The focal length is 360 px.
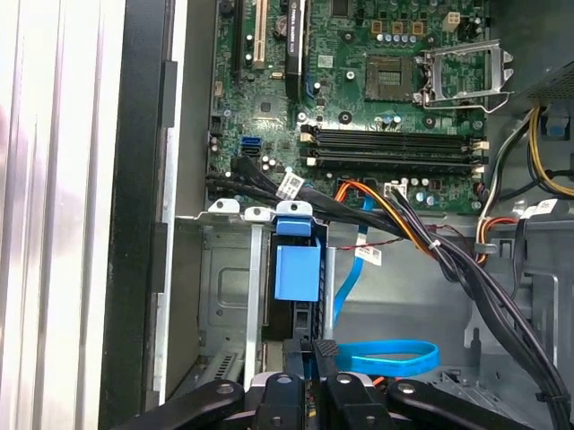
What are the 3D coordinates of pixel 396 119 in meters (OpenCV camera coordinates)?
(0.098, -0.089, 0.312)

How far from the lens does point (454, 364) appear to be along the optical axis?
1.067 feet

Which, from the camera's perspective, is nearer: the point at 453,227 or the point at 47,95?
the point at 453,227

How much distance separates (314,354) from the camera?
150 mm

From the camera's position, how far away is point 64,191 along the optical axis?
33.8 centimetres

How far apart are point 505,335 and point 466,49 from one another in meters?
0.24

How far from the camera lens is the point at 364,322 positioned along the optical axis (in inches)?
12.95

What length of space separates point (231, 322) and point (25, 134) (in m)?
0.27

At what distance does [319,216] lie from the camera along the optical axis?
25.7 cm

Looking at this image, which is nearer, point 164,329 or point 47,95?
point 164,329

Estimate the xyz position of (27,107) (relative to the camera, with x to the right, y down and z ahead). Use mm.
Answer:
(-252, -111, 343)

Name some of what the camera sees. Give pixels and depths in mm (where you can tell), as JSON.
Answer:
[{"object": "grey drive cage", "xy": [225, 296], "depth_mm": 326}, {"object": "disk", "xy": [296, 270], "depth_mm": 173}, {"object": "loose blue data cable", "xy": [390, 357]}]

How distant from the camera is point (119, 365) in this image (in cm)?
15.5

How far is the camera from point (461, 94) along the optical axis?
11.96 inches

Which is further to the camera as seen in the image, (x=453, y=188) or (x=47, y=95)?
(x=47, y=95)

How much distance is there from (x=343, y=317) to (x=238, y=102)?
0.718 ft

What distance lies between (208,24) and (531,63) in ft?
0.85

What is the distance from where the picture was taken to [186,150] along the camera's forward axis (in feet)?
0.81
